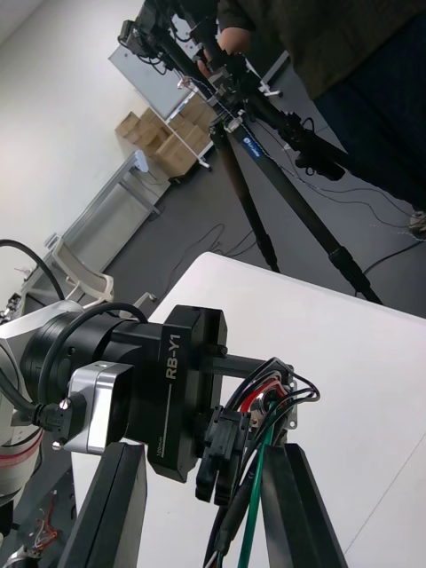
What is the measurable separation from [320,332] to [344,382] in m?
0.113

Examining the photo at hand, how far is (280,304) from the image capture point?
0.734 m

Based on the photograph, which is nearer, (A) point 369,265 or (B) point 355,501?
(B) point 355,501

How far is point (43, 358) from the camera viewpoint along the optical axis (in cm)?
26.8

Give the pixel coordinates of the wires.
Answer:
(246, 505)

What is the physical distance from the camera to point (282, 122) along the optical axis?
0.791 meters

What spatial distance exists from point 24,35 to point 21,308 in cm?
316.4

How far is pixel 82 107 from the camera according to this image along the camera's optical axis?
170.17 inches

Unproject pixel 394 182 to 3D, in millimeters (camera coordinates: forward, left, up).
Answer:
(1347, -725, 400)

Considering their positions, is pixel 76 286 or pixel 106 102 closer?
pixel 76 286

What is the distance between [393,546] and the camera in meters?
0.362

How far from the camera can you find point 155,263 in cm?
379.9

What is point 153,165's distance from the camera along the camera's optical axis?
4.927 metres

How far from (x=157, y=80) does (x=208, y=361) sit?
14.876 ft

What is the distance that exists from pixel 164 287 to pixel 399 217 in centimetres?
207.0

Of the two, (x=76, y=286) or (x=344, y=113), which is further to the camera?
(x=76, y=286)

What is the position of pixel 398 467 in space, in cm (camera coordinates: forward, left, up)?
(40.1, -22.2, -21.2)

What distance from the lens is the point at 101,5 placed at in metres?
4.219
